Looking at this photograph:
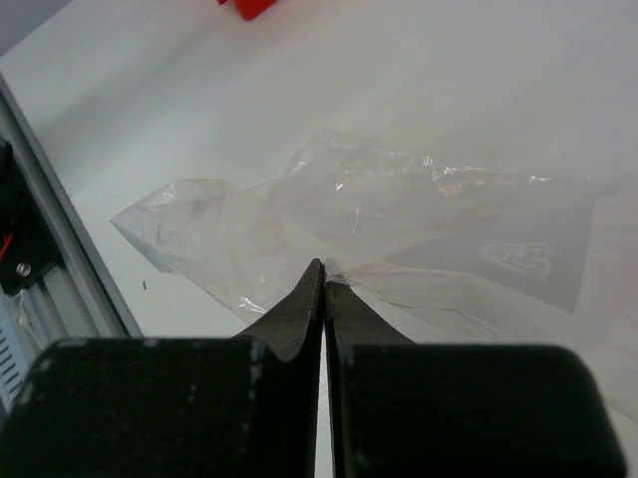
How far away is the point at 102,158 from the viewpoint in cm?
47.7

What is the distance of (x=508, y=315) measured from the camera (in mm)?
330

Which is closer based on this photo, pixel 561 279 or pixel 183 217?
pixel 561 279

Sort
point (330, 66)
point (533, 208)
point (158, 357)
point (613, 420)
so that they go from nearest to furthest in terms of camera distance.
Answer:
point (158, 357) < point (613, 420) < point (533, 208) < point (330, 66)

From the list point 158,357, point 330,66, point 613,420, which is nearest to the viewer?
point 158,357

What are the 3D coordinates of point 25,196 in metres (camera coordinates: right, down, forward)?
(-0.362, -0.039, 0.474)

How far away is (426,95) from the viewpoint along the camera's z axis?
417 millimetres

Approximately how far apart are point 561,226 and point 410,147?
6.16 inches

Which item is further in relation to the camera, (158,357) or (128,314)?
(128,314)

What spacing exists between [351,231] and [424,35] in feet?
0.797

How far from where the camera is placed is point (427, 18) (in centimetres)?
45.1

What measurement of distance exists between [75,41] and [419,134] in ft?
1.691

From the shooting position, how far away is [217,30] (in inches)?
20.23

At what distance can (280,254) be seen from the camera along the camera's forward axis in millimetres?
392

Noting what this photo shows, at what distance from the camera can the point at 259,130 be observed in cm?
44.4

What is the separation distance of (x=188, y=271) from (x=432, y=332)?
0.805 ft

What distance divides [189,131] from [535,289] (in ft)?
1.306

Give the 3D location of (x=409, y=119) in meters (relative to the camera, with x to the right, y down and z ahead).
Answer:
(0.089, -0.115, 0.411)

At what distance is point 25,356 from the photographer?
0.410 meters

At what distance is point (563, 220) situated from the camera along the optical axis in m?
0.345

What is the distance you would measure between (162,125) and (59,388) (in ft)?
1.594

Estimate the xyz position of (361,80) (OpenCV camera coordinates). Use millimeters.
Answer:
(42, -168, 441)
